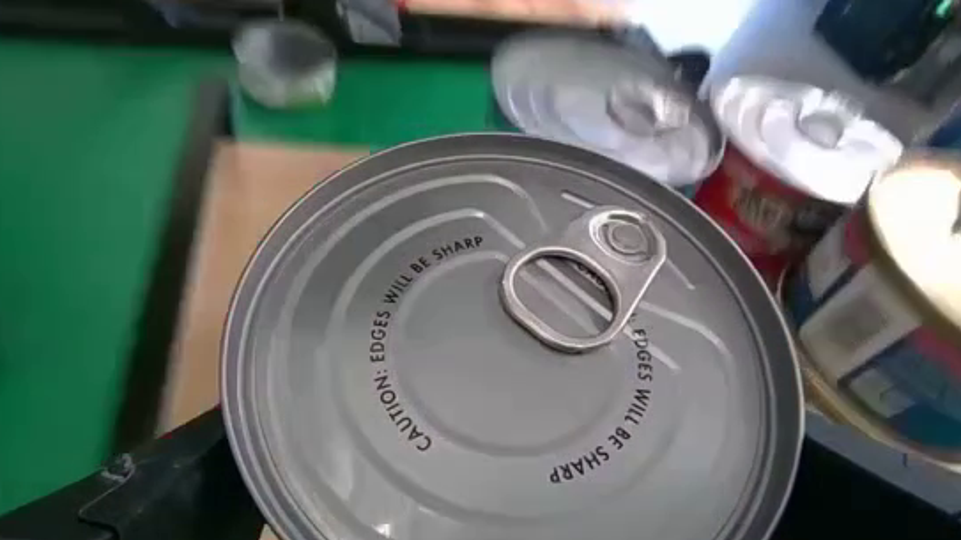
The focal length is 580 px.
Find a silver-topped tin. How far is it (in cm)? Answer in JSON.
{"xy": [507, 370], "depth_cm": 8.3}
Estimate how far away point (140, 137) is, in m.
0.445
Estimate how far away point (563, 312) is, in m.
0.087
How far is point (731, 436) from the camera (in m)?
0.083
